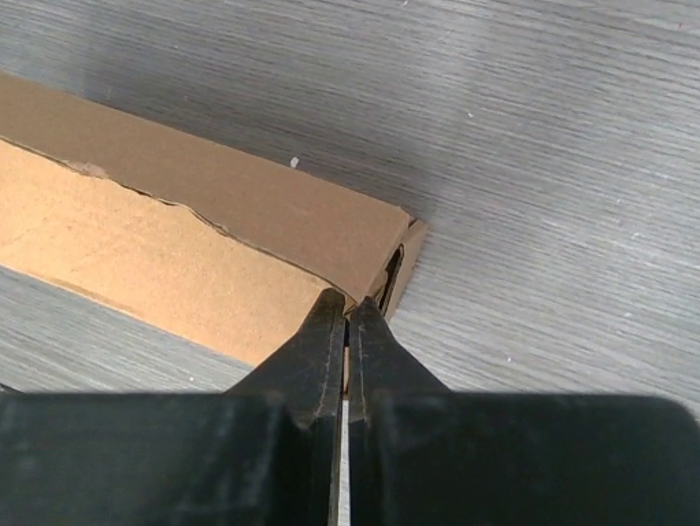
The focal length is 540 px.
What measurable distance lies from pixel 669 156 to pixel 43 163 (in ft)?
0.734

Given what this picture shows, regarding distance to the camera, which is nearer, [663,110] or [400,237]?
[400,237]

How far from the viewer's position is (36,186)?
6.54 inches

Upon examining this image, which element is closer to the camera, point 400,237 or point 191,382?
point 400,237

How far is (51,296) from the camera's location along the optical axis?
1.009ft

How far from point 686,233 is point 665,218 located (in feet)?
0.034

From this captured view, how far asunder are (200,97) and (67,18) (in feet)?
0.262

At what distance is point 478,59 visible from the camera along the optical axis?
215mm

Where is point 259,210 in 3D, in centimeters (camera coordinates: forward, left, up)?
(14.6, 2.5, 1.4)

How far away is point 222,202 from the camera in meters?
0.148

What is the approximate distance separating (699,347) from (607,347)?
3.6 centimetres

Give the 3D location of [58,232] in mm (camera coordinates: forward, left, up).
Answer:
(170, 92, 10)

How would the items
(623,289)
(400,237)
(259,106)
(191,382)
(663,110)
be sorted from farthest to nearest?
(191,382), (259,106), (623,289), (663,110), (400,237)

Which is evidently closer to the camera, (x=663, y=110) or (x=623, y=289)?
(x=663, y=110)

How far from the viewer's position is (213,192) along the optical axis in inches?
5.91

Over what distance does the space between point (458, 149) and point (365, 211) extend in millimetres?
96

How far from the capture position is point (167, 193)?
14.9cm

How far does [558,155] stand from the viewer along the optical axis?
217 mm

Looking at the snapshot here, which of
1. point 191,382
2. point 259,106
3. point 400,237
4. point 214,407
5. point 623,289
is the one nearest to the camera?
point 214,407

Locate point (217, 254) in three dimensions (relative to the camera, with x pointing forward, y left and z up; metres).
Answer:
(0.160, 0.039, 0.003)

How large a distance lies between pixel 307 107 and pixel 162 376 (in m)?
0.170

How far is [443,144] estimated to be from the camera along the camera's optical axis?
0.228 m

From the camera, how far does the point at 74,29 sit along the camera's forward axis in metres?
0.258
